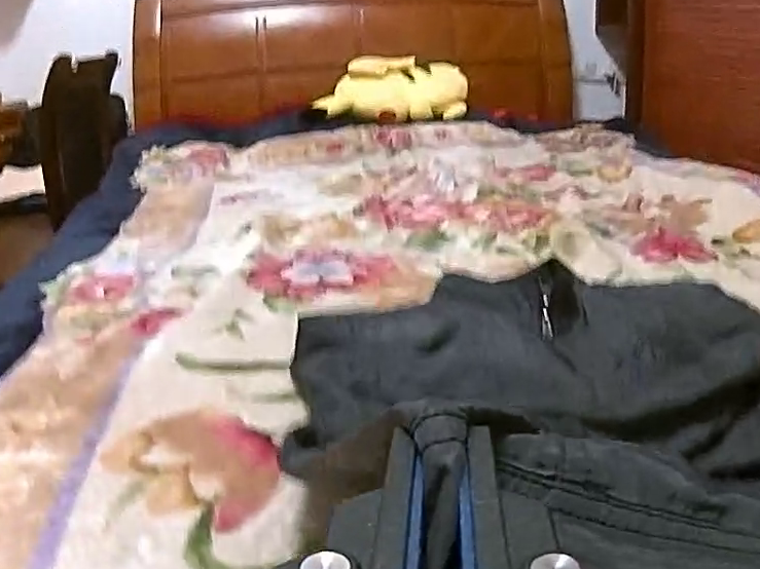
Splitting the photo down the middle, which half would be safe to throw away if the part of the wooden headboard near [226, 52] is needed, right or left?

Right

Suppose two copies of the wooden headboard near [226, 52] slid sideways at the same speed in opposite directions. Which way, right or left, is the one that exits the photo last going?

Right

